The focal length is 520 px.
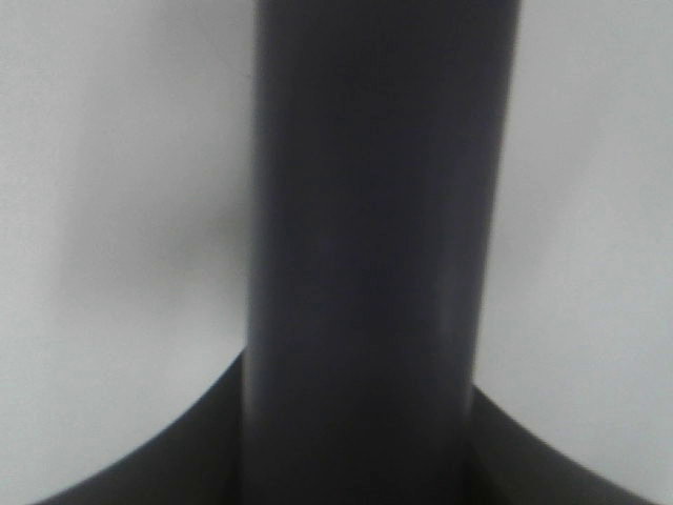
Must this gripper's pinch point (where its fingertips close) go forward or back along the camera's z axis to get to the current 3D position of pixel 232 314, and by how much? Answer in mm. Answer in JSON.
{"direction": "forward", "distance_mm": 56}

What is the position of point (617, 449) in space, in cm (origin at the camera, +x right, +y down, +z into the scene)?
(13.6, 10.5, 25.8)

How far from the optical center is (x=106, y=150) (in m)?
0.150

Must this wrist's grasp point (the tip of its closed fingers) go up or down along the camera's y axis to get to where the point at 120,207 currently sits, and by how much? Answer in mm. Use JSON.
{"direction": "up", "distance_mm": 39}

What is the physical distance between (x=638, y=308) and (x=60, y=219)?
0.750 feet

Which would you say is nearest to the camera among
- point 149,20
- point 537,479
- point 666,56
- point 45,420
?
point 537,479

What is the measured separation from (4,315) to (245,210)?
76 mm

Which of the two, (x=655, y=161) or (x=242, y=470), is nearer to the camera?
(x=242, y=470)

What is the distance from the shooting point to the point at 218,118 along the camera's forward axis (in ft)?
0.514

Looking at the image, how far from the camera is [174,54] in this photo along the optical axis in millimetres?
148

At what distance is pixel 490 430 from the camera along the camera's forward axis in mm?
78

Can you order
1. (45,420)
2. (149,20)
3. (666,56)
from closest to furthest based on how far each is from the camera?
(149,20) < (45,420) < (666,56)

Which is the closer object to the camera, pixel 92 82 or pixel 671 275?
pixel 92 82

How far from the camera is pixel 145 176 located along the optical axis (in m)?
0.155

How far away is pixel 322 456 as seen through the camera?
7.1 centimetres

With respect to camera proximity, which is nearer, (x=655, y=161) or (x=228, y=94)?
(x=228, y=94)

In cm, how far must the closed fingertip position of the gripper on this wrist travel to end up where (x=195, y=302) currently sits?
6.9

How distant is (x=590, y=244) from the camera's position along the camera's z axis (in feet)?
0.698

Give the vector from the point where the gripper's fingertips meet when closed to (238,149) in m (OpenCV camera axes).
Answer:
(-0.030, -0.057, 0.041)

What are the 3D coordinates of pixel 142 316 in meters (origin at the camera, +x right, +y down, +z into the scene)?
(-0.062, 0.026, 0.168)

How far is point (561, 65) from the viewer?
0.185 metres

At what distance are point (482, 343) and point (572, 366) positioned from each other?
0.050 m

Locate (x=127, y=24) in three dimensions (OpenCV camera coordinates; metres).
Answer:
(-0.056, -0.056, 0.143)

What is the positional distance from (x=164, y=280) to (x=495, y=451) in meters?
0.122

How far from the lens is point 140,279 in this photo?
6.45 inches

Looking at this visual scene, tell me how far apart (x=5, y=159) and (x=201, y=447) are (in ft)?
0.366

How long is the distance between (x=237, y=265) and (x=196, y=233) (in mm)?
17
